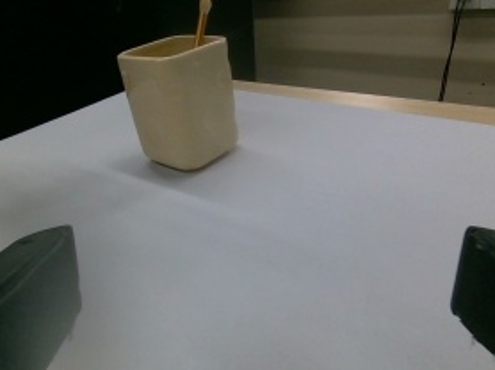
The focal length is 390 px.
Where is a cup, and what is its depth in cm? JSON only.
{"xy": [180, 100], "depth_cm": 33.4}
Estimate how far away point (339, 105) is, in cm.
46.9
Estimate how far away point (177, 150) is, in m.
0.363
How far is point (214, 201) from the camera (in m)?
0.331
